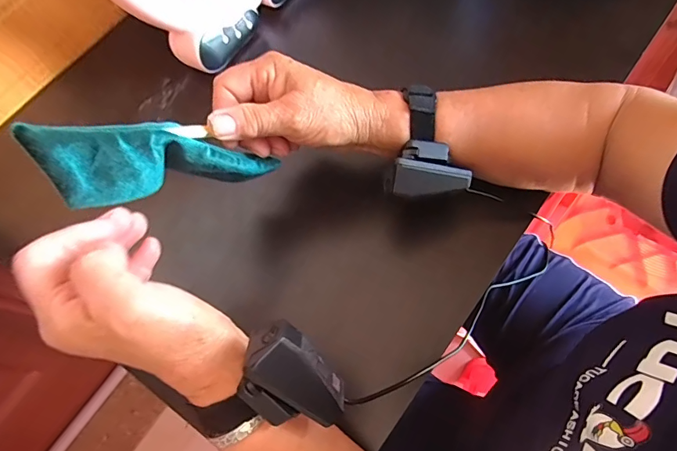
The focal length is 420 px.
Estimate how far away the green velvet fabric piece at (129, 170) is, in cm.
27.7
